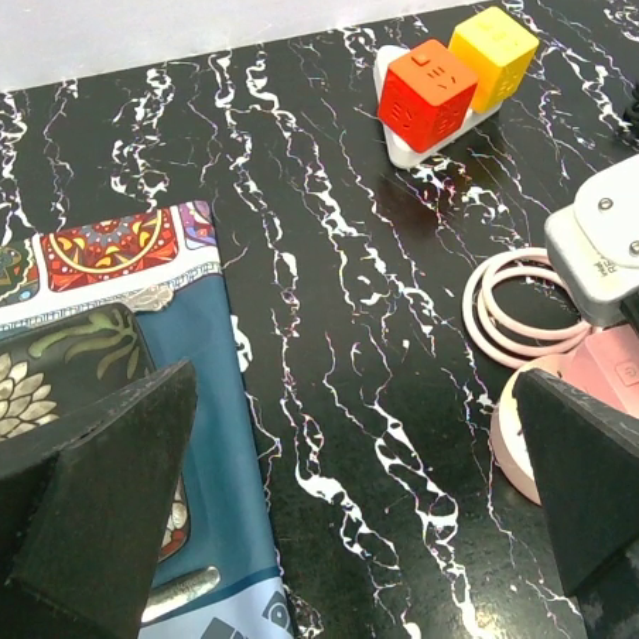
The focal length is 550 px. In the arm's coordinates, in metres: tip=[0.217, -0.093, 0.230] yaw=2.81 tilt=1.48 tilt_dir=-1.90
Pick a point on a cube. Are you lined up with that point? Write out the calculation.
Cube: pixel (429, 86)
Where the gripper would land if lowered straight down: (367, 550)
Gap right in the picture ≈ 0.048 m
Gap up in the picture ≈ 0.336 m
Picture right, in the arm's axes = (cos(yaw), sin(yaw)) = (cos(2.81), sin(2.81)) = (-0.946, 0.326)
Picture up, in the arm's axes = (-sin(yaw), cos(yaw)) = (-0.326, -0.946)
Move = gap right × picture right + gap up × picture up = 0.048 × (-0.946, 0.326) + 0.336 × (-0.326, -0.946) = (-0.155, -0.302) m
New position = tip + move = (0.217, -0.093) + (-0.155, -0.302) = (0.062, -0.395) m
Length of the move = √((-0.155)² + (-0.302)²) = 0.339 m
Lined up (within 0.02 m)? 0.339 ≥ 0.02, so no
